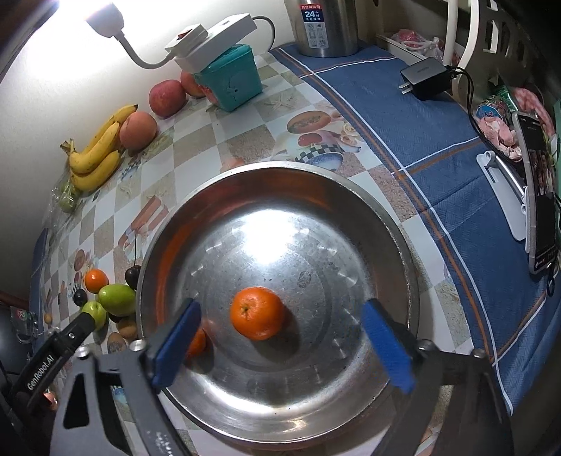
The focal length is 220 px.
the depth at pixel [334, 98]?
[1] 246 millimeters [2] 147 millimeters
1
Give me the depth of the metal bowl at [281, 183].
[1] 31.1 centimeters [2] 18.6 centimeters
2
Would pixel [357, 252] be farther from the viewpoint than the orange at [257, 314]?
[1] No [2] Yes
2
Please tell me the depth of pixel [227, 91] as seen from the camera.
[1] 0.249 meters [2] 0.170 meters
1
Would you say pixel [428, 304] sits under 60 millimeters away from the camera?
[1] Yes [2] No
2
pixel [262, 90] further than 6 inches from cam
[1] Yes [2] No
1
